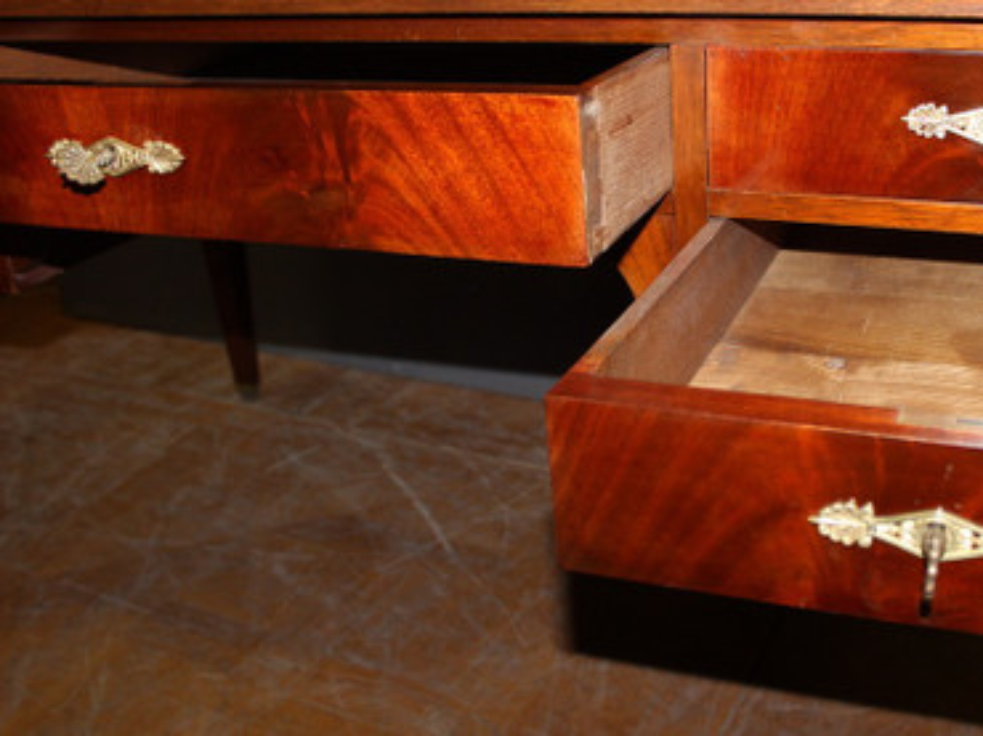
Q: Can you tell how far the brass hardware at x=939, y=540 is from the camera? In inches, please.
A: 37.1
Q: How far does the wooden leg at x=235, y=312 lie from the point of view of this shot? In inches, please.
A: 82.0
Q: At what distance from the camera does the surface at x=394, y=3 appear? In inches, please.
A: 46.9
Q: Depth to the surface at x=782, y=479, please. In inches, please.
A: 37.8
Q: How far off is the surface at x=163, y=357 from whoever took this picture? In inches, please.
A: 91.1
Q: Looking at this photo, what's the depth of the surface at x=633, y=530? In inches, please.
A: 39.5
